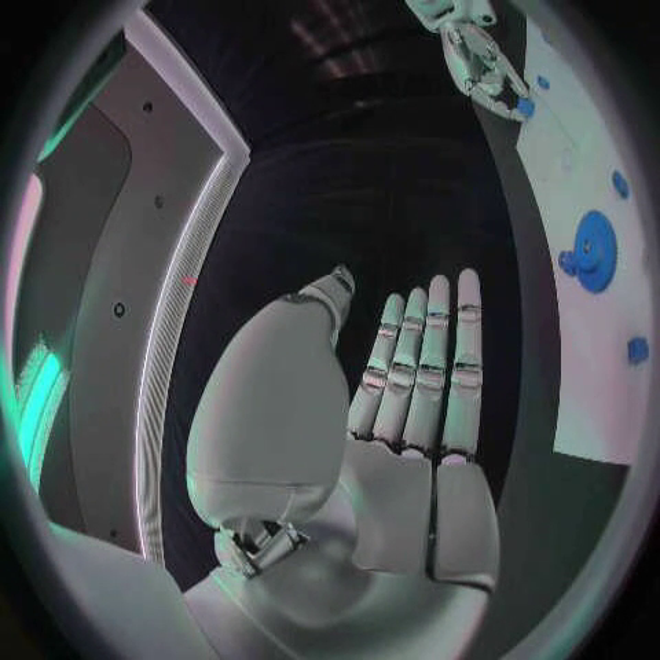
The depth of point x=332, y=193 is 29.6 in.
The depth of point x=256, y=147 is 49.4 in.
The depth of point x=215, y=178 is 41.0 in.
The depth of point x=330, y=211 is 28.4 in.
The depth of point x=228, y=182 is 44.0 in.
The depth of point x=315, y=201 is 30.4 in.
